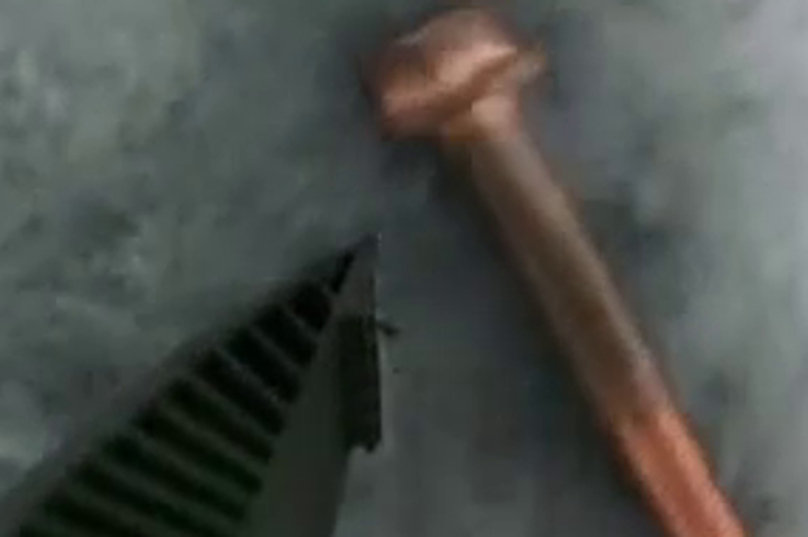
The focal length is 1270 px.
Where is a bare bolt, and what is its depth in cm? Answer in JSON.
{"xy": [563, 312], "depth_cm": 13.8}
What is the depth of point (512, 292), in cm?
14.3
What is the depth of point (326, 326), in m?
0.120
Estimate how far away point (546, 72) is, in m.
0.148
